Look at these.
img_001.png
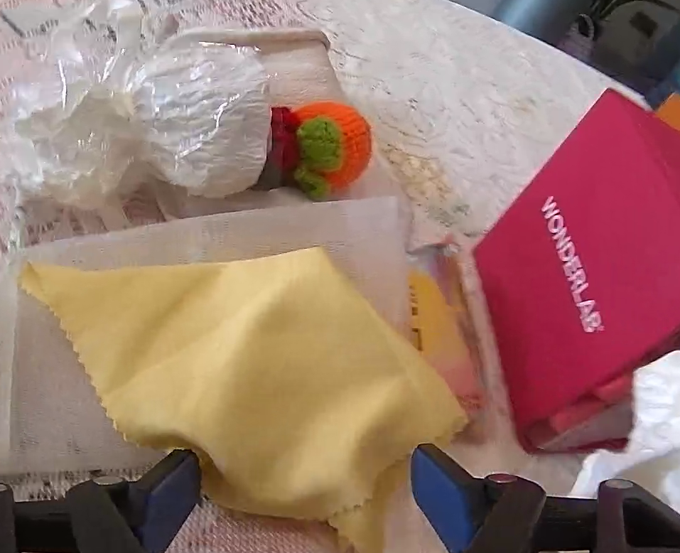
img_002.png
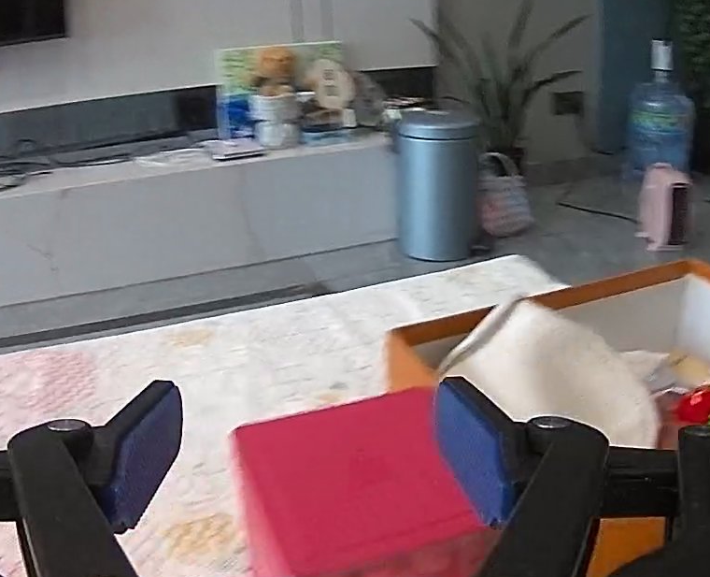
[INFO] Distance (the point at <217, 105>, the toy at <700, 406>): 184 cm
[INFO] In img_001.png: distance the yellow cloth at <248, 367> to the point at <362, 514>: 6 cm
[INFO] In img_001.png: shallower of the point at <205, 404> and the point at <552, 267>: the point at <205, 404>
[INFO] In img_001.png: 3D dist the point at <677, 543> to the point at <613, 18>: 257 cm
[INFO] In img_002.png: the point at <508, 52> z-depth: 235 cm
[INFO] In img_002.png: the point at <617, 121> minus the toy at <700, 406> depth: 224 cm
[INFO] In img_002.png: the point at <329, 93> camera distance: 206 cm
